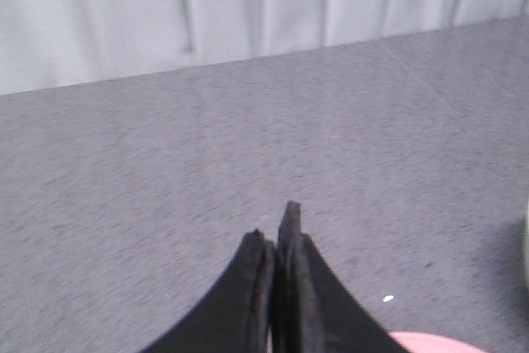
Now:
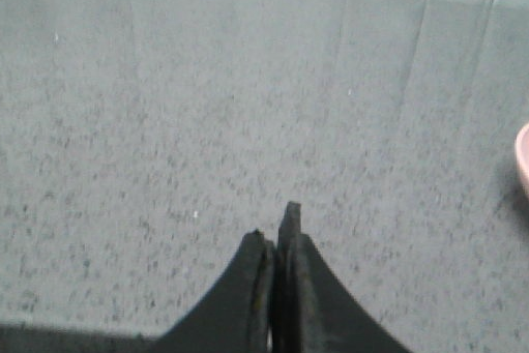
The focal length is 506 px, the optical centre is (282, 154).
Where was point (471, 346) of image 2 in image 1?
out of view
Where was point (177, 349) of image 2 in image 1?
on the gripper
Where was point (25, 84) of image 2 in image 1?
out of view
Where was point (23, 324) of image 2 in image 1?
out of view
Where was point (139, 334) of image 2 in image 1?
out of view
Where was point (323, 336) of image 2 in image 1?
on the gripper
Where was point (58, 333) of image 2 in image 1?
out of view
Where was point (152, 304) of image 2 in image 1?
out of view
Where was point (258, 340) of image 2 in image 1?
on the gripper
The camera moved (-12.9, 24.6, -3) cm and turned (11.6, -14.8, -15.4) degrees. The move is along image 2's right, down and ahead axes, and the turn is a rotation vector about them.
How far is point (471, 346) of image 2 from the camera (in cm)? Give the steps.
Same point in image 1: out of view, so can't triangulate
Depth ≈ 18.7 cm
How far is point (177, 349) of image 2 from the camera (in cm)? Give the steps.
Same point in image 1: it moves with the camera, so can't triangulate
Depth ≈ 6.8 cm
